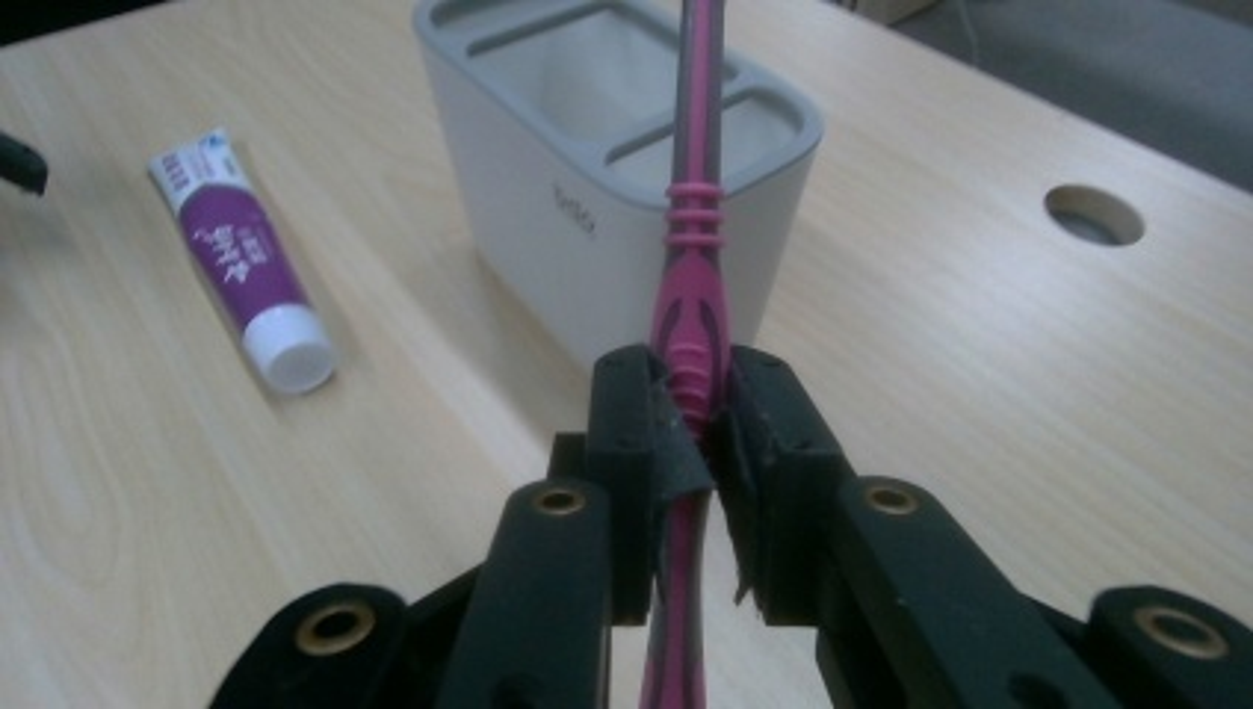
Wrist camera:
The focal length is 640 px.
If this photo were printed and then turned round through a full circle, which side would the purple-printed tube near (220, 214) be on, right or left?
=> Left
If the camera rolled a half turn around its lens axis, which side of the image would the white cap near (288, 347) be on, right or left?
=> Right
